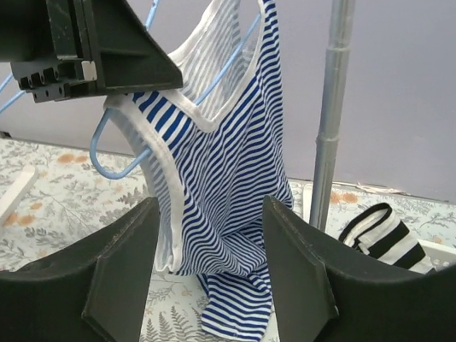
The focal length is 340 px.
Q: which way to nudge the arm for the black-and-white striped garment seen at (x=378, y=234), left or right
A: Pretty sure it's right.
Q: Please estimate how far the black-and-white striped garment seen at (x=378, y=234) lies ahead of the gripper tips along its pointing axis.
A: Around 13.7 cm to go.
